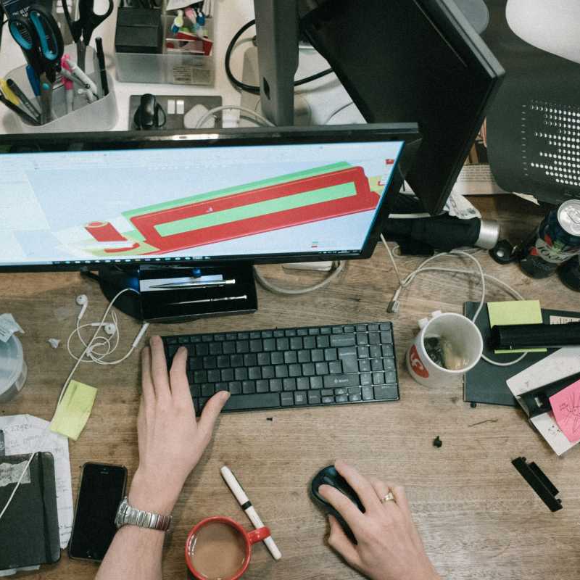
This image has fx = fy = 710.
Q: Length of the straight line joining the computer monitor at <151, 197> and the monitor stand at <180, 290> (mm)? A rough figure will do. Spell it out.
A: Two hundred thirty-one millimetres.
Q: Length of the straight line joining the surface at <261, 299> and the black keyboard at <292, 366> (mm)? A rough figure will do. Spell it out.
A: One hundred fifteen millimetres.
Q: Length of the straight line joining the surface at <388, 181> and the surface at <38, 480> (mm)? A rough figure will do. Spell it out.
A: Five hundred eighty-seven millimetres.
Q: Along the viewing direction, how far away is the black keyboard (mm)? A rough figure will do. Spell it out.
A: Nine hundred ninety-six millimetres.
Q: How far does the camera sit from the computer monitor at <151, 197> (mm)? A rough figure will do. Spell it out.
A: Eight hundred twenty-nine millimetres.
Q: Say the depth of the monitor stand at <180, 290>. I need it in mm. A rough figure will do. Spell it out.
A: One thousand thirty-two millimetres.
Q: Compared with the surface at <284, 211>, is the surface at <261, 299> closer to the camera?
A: No.
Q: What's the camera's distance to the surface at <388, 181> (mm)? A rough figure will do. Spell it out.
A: Eight hundred twenty-seven millimetres.
